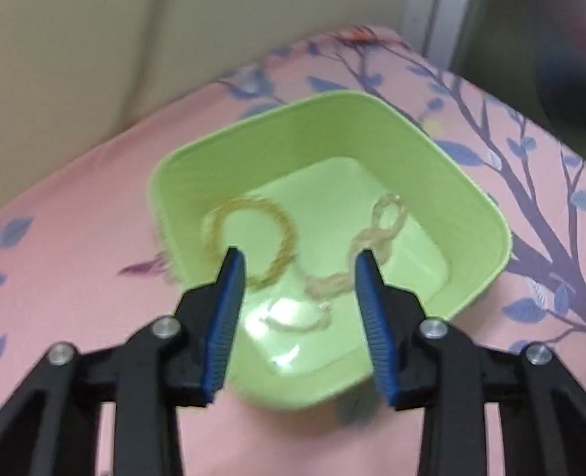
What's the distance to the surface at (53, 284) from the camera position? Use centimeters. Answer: I'd say 22.6 cm.
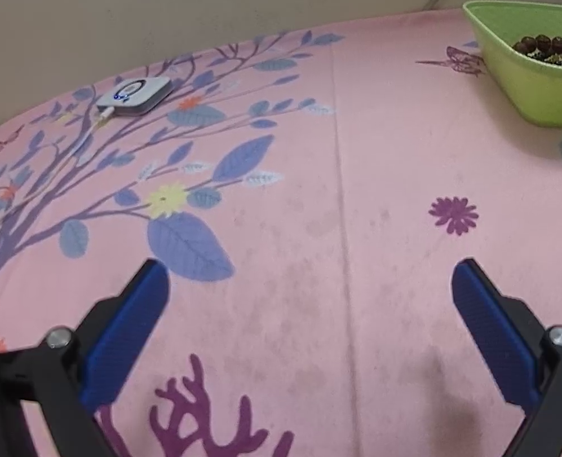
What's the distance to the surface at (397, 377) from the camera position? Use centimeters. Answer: I'd say 12.3 cm.
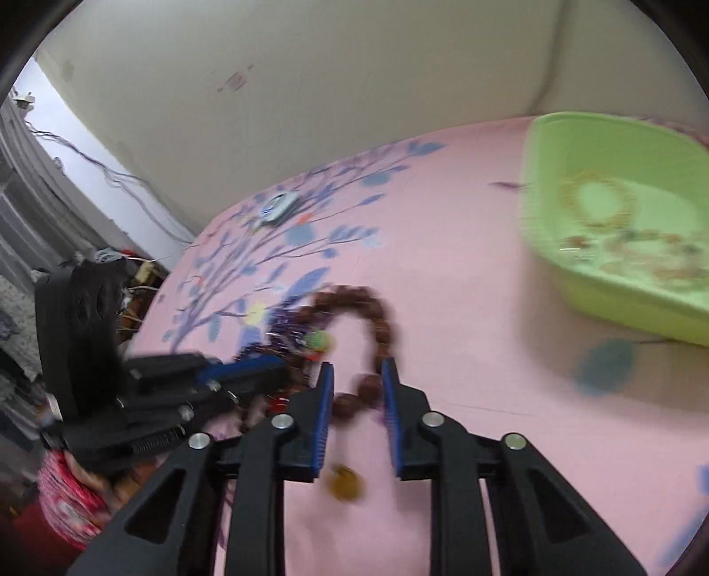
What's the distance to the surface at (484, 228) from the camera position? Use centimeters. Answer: I'd say 17.7 cm.
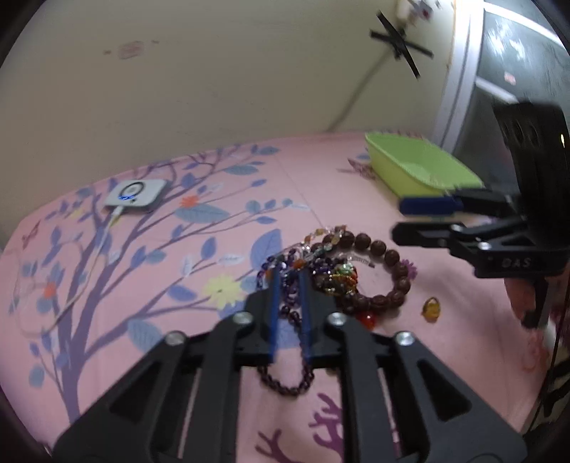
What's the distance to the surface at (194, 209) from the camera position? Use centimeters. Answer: I'd say 24.7 cm.
